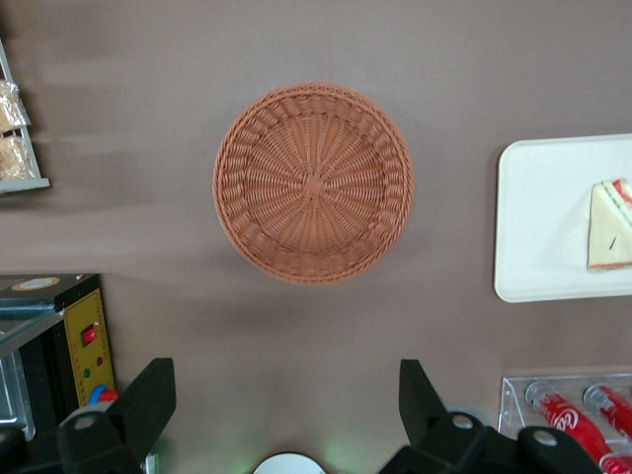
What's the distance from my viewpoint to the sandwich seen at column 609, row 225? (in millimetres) 592
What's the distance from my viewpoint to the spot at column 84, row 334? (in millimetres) 580
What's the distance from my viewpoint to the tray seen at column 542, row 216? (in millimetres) 623
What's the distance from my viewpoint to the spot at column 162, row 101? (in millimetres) 580
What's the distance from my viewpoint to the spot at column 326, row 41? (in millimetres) 564
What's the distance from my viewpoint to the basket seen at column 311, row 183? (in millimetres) 601
